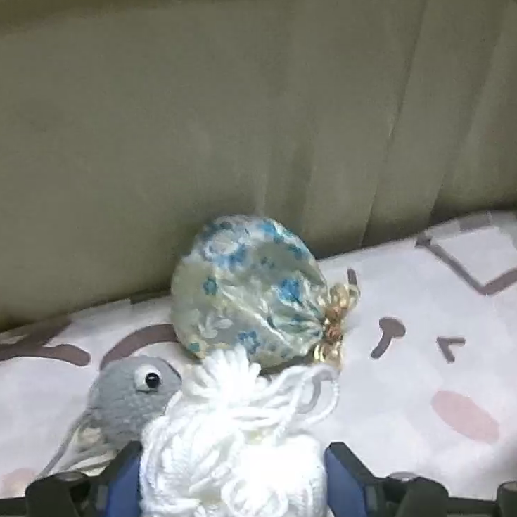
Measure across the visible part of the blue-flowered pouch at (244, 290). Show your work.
True size ≈ 10.6 cm
Edge pixels: (171, 278), (352, 308)
Size in the image = √((352 − 171)² + (308 − 278)²) = 183 px
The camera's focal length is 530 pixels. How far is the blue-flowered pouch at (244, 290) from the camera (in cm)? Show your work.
Depth = focal length × true size / size in the image = 530 × 10.6 / 183 = 30.7 cm
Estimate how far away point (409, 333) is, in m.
0.33
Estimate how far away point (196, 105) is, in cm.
24.9
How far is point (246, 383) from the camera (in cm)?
15.7
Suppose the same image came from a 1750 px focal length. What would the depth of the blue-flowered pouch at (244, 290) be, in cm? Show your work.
Depth = focal length × true size / size in the image = 1750 × 10.6 / 183 = 101.4 cm
